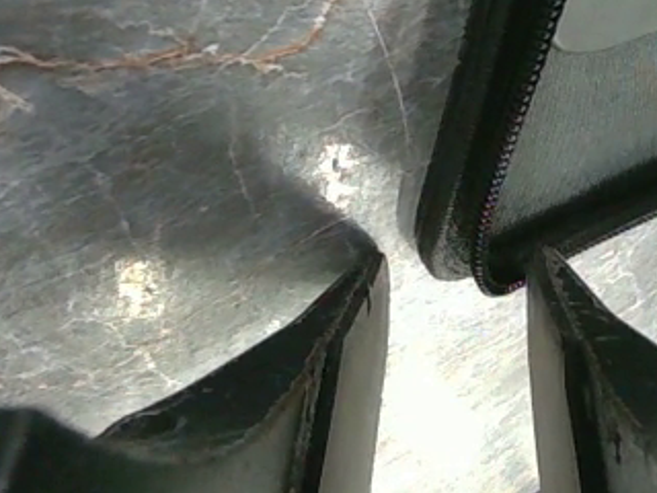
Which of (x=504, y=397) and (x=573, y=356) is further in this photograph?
(x=504, y=397)

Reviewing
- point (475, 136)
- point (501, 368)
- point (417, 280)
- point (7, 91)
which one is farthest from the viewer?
point (501, 368)

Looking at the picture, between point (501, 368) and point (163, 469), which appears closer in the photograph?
point (163, 469)

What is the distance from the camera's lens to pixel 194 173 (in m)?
0.110

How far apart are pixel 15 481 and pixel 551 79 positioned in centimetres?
10.3

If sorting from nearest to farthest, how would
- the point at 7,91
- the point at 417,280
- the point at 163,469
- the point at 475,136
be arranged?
the point at 163,469
the point at 7,91
the point at 475,136
the point at 417,280

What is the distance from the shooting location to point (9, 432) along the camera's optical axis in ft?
0.123

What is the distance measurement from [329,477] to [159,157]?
4.4 cm

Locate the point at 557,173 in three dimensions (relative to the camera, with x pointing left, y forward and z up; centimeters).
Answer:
(-4.3, 14.7, 1.4)

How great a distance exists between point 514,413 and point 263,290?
157 mm

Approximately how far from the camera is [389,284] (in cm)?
16.0

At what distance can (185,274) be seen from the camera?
12.5cm

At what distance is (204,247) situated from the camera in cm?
12.3

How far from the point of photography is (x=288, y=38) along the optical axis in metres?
0.100

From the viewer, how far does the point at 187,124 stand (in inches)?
4.06

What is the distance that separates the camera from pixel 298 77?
0.347 ft

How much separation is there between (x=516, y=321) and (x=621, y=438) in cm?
15.0

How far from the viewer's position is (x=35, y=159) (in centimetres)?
9.6

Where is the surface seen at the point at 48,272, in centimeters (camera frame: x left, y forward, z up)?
(3.5, 11.1, -0.3)

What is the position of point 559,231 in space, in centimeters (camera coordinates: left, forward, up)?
(-4.7, 16.0, 0.3)

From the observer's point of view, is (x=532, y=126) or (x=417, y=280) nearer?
(x=532, y=126)

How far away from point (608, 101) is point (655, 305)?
15.7 centimetres

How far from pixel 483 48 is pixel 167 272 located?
5.6 centimetres
